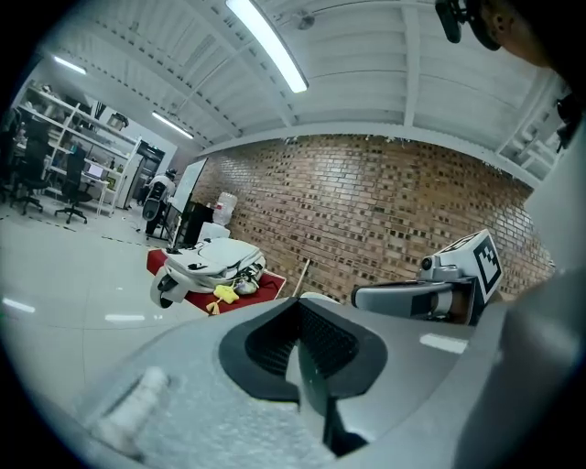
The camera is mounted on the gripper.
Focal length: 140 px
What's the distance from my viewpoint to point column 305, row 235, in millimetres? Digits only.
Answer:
1407
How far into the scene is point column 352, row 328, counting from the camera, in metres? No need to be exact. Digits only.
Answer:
0.06
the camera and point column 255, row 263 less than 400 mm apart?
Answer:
No
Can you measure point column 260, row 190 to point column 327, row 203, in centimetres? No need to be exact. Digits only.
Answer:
96
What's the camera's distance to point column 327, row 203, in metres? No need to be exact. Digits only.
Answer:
1.37
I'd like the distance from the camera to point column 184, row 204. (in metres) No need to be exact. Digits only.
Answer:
1.62
